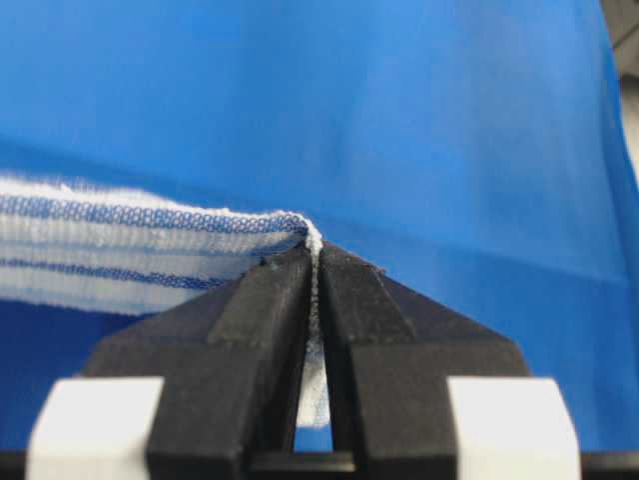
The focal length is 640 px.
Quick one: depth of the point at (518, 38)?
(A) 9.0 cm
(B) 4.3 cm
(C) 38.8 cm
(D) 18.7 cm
C
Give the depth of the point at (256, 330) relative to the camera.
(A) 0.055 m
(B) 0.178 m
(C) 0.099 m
C
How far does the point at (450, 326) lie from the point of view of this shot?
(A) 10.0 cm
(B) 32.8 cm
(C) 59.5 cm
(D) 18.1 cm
A
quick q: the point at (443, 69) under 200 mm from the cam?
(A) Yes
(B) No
B
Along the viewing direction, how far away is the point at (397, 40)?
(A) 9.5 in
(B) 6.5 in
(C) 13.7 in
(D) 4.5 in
C
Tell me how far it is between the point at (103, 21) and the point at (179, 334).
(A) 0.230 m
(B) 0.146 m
A
